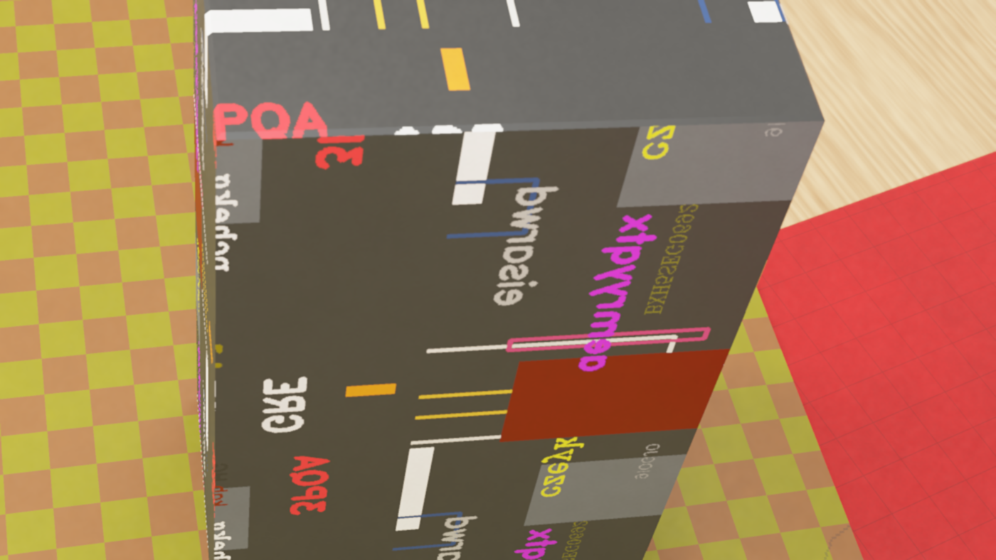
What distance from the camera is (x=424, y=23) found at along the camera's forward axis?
273mm

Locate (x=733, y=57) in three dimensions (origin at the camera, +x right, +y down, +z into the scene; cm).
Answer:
(3.9, -3.7, 27.8)

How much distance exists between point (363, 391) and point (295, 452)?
23mm

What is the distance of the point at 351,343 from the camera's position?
0.300 meters

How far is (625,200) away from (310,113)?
5.6cm

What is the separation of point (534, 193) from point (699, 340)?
59mm

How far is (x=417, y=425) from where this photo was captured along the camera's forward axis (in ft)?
1.067

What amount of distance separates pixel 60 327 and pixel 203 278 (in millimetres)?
110

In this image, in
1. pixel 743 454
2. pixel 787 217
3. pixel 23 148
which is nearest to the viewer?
pixel 743 454

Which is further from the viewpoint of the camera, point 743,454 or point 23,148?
point 23,148

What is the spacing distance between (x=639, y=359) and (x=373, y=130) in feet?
0.283

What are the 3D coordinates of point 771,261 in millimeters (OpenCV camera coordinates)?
(77, -5, 475)

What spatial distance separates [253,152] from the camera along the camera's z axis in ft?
0.840

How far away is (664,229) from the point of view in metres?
0.288

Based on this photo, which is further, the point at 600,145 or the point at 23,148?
the point at 23,148

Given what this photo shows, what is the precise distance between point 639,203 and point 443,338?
0.046 metres

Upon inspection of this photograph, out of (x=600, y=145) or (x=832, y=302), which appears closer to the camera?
(x=600, y=145)

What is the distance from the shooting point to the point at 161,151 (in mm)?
469

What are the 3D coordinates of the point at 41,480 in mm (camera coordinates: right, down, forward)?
(-108, 48, 401)

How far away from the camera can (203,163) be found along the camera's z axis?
30.7 cm

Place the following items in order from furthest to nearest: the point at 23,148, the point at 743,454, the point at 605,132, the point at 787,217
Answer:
1. the point at 787,217
2. the point at 23,148
3. the point at 743,454
4. the point at 605,132

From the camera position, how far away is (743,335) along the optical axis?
1.496 ft

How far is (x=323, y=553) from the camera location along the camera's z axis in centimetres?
36.0
